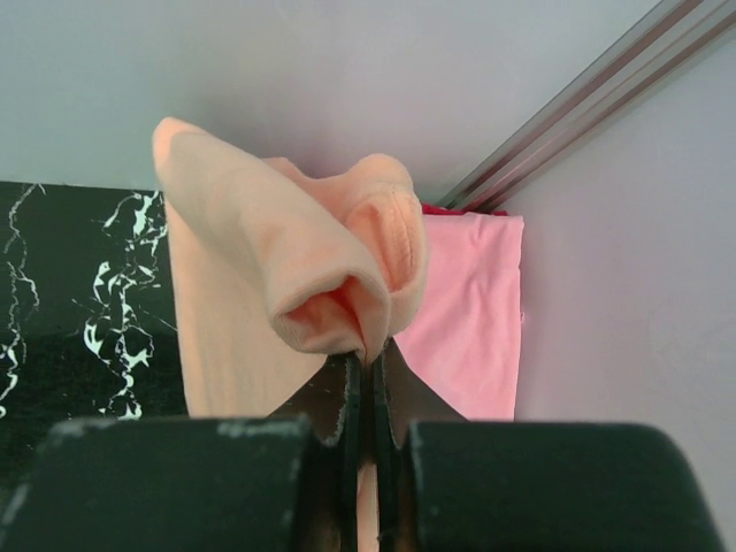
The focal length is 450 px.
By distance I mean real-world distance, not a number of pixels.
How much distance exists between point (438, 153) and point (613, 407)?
0.788 feet

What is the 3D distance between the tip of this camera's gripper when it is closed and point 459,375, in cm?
25.0

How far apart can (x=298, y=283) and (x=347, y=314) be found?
17mm

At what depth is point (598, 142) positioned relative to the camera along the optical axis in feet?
1.047

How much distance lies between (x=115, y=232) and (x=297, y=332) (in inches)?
13.94

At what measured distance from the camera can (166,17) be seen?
0.757 ft

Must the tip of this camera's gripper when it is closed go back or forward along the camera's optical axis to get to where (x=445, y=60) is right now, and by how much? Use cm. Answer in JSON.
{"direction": "forward", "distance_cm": 12.7}

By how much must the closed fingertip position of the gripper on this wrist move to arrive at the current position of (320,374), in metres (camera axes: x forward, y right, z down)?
(-0.047, -0.010, 0.002)

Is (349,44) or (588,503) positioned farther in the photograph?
(349,44)

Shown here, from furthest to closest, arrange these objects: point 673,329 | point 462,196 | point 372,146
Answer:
point 462,196, point 372,146, point 673,329

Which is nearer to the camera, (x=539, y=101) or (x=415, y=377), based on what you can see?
(x=415, y=377)

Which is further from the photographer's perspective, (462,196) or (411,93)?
(462,196)

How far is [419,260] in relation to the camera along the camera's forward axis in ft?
0.430

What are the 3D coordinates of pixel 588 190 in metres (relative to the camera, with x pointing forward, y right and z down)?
(0.330, 0.159, -0.067)

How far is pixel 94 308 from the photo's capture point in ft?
1.223

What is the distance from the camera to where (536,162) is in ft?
1.204

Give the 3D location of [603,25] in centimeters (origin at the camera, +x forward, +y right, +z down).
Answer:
(25.8, 13.3, -14.8)

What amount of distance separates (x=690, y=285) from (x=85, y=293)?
440 mm

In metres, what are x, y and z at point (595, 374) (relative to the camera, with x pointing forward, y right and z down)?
(0.325, 0.162, 0.068)

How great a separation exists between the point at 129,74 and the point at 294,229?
0.220 meters

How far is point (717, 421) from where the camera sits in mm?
246

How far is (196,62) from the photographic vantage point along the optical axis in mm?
263

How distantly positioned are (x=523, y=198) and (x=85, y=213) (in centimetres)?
38.6

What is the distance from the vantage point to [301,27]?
9.56 inches

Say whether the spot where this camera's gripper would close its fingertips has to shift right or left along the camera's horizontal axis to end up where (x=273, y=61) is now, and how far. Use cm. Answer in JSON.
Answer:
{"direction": "left", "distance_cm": 5.8}

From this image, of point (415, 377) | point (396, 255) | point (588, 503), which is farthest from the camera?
point (396, 255)

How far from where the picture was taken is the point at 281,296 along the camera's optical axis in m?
0.110
